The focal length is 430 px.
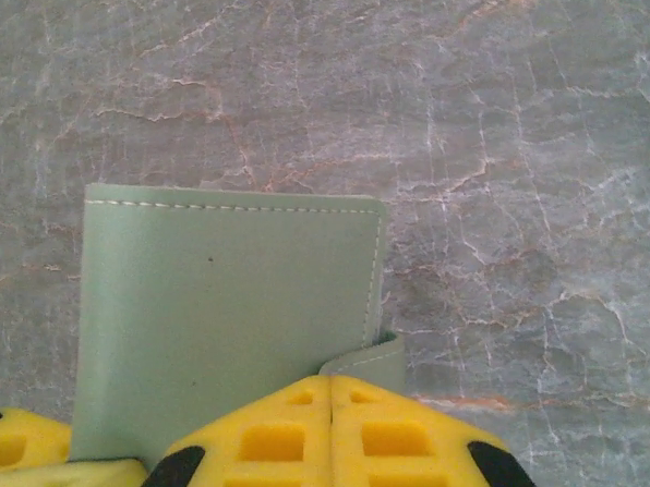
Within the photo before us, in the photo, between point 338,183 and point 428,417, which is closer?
point 428,417

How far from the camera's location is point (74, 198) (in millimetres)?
275

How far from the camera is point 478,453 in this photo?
6.1cm

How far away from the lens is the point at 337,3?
0.202 meters

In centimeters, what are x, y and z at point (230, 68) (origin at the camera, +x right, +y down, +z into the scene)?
(-5.1, -9.5, 22.7)

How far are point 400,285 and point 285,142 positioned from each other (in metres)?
0.091

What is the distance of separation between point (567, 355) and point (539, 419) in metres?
0.027

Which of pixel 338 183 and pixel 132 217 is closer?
pixel 132 217

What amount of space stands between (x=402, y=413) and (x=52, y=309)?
0.281 meters

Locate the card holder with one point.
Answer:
[218,304]

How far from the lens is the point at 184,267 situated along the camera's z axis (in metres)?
0.084

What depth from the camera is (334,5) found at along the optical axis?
0.203 metres

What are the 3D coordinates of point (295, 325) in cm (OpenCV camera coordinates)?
(-0.7, 1.9, 9.8)

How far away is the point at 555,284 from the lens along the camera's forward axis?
16.0cm

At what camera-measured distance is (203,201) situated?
0.083 m

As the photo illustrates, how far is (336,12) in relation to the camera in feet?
0.665

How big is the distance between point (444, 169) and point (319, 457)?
0.142 m
